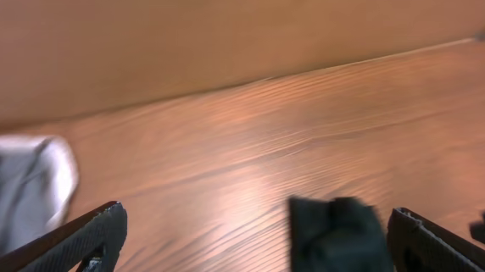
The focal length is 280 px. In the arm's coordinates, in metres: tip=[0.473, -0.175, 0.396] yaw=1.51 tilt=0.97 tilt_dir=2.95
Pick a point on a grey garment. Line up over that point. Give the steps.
Grey garment: at (19, 212)
Going straight down, the gripper lands at: (209, 258)
Offset right in the image ~ -0.248 m
Offset up in the image ~ 0.045 m
Image right, in the arm's axes = (cos(yaw), sin(yaw)) = (cos(1.51), sin(1.51)) = (0.061, 0.998)
Image up, in the arm's axes = (-sin(yaw), cos(yaw)) = (-0.998, 0.061)
Move = offset right * image right + offset up * image up = -0.248 * (0.061, 0.998) + 0.045 * (-0.998, 0.061) = (-0.060, -0.245) m
Target = tip + move = (0.473, -0.175) + (-0.060, -0.245) = (0.413, -0.420) m
Length of the move = sqrt((-0.060)**2 + (-0.245)**2) = 0.252 m
Lined up to begin with (within 0.02 m)? 0.252 >= 0.02, so no
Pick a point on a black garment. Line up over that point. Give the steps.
Black garment: at (337, 235)
Going straight down, the gripper lands at: (209, 258)
Offset right in the image ~ 0.197 m
Offset up in the image ~ 0.034 m
Image right, in the arm's axes = (cos(yaw), sin(yaw)) = (cos(1.51), sin(1.51)) = (0.061, 0.998)
Image up, in the arm's axes = (-sin(yaw), cos(yaw)) = (-0.998, 0.061)
Move = offset right * image right + offset up * image up = 0.197 * (0.061, 0.998) + 0.034 * (-0.998, 0.061) = (-0.022, 0.199) m
Target = tip + move = (0.473, -0.175) + (-0.022, 0.199) = (0.451, 0.024) m
Length of the move = sqrt((-0.022)**2 + 0.199**2) = 0.200 m
Lined up to begin with (within 0.02 m)? 0.200 >= 0.02, so no
